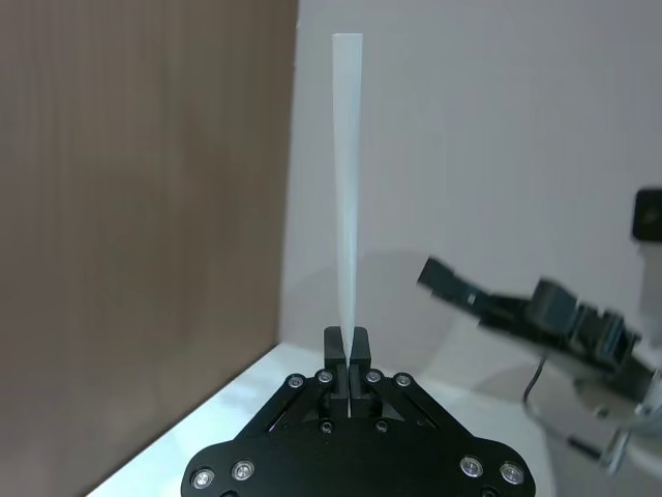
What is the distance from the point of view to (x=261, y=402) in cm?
65.4

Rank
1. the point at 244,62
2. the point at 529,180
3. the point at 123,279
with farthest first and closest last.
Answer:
the point at 529,180 → the point at 244,62 → the point at 123,279

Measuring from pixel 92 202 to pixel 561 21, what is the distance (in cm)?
64.6

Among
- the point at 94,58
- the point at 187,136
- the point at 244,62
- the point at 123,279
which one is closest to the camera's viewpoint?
the point at 94,58

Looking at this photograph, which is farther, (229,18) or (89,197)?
(229,18)

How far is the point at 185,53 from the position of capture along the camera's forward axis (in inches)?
18.99

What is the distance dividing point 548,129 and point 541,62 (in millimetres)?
97

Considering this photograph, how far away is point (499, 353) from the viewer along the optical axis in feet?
2.35

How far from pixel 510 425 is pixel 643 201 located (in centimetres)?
49.8

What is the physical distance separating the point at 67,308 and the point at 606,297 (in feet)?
2.43

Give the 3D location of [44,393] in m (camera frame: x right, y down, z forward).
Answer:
(-0.277, 0.139, 0.391)

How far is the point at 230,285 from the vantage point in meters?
0.66

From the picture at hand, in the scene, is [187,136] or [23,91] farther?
[187,136]

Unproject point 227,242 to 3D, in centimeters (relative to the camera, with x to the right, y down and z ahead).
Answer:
(-15.9, -1.2, 63.1)

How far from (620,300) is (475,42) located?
1.511ft

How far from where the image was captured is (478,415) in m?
0.67

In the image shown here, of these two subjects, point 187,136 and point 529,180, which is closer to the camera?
point 187,136

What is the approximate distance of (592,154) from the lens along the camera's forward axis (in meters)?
0.59

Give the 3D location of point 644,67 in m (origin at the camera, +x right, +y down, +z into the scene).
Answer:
(0.420, -0.244, 0.538)

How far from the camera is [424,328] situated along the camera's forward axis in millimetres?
750

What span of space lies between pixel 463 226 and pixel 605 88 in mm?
274

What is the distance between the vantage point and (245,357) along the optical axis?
0.74 m

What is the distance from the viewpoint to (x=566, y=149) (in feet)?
1.98
